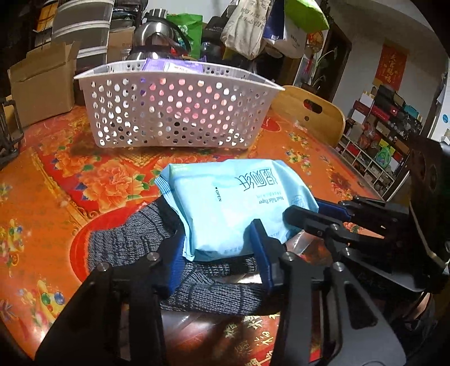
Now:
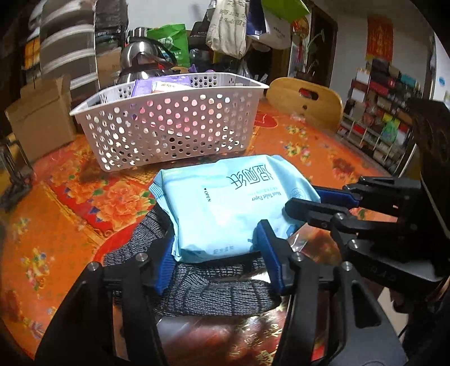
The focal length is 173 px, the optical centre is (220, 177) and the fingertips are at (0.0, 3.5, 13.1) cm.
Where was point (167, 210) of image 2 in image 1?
[176, 208]
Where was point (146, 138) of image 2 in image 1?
[150, 118]
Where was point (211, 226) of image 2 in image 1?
[223, 227]
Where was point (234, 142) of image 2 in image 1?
[239, 139]
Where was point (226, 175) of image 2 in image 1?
[235, 176]
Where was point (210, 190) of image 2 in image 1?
[221, 190]
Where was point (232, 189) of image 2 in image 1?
[241, 191]
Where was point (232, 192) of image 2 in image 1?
[240, 193]
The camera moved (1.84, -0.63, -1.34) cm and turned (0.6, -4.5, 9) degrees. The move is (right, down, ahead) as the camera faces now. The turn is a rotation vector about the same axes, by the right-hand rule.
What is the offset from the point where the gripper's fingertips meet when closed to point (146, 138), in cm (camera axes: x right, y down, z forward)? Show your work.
Match in image 1: (150, 118)
Lens distortion: too large to triangulate
Estimated depth ≈ 22.6 cm
Right of the camera ≈ -10.4 cm
Down from the camera ≈ -5.6 cm
From the fingertips = (right, down, depth) - fingertips = (-10.4, -5.6, 22.6) - (0.0, 3.5, 13.1) = (-10.4, -9.1, 9.5) cm
If I closed now, would that point be between the fingertips? no
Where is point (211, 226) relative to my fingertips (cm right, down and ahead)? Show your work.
Match in image 1: (223, 227)
Lens distortion: small
Corrected for the turn = (223, 227) rotated by (-0.6, 4.5, -9) degrees = (245, 227)
Disparity in x = 245 - 211 = 34 px
Pixels from centre = 245 - 220 = 25 px
Depth = (focal length × move right - pixels from centre × move ahead) / disparity = (173 × 1.84 - 25 × (-1.34)) / 34 = (318.32 - (-33.5)) / 34 = 351.82 / 34 = 10.3 cm
Right of the camera = (x - centre x) × depth / focal length = (211 - 220) × 10.3 / 173 = -0.5 cm
Down from the camera = (y - centre y) × depth / focal length = (226 - 177) × 10.3 / 173 = 2.9 cm
From the fingertips = (right, down, depth) - fingertips = (-0.5, 2.9, 10.3) - (0.0, 3.5, 13.1) = (-0.5, -0.6, -2.8) cm
If I closed now, would that point be between the fingertips? maybe
